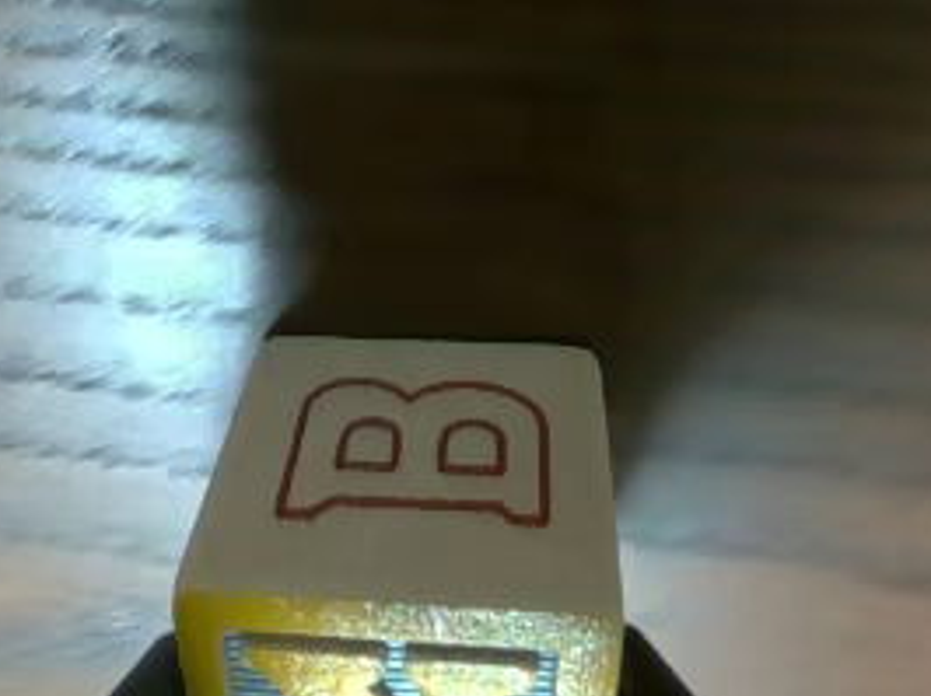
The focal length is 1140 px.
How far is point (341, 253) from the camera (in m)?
0.095
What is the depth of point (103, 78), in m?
0.089
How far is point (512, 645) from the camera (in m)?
0.077
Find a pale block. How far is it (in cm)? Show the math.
Location: (397, 592)
Opposite edges: (176, 603), (620, 619)
Size in pixels = sqrt((620 - 176)^2 + (619 - 603)^2) = 444 px
True size ≈ 3.0 cm
Depth = focal length * true size / size in pixels = 1140 * 3.0 / 444 = 7.7 cm
